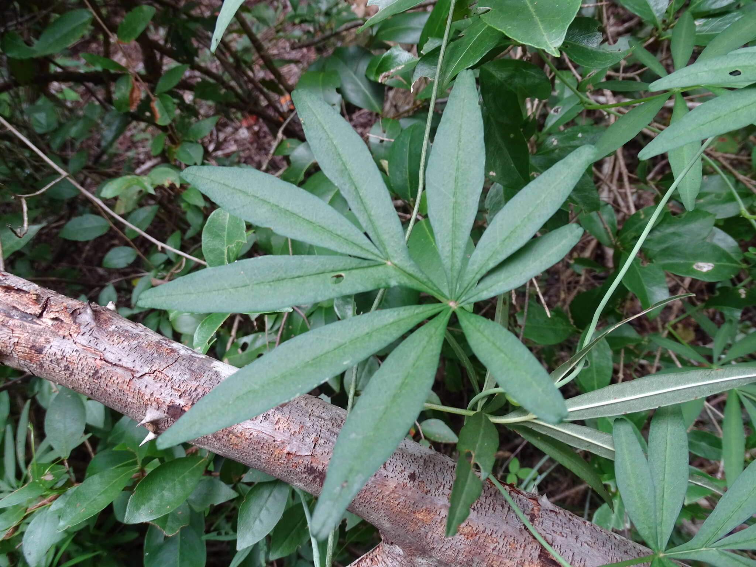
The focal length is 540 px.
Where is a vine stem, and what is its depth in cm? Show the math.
Pixel: (631, 258)
Edges: (559, 385), (713, 136)
Apparent size = √((713 − 559)² + (385 − 136)²) = 293 px
Actual size ≈ 11.0 cm
Depth = focal length × actual size ÷ apparent size = 540 × 11.0 ÷ 293 = 20.3 cm
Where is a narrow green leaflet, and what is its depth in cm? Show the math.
Pixel: (293, 369)
Edges: (157, 439), (438, 303)
Apparent size = √((438 − 157)² + (439 − 303)²) = 312 px
Actual size ≈ 9.6 cm
Depth = focal length × actual size ÷ apparent size = 540 × 9.6 ÷ 312 = 16.6 cm
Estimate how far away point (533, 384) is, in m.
0.150
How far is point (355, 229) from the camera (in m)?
0.190
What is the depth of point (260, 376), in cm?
16.2
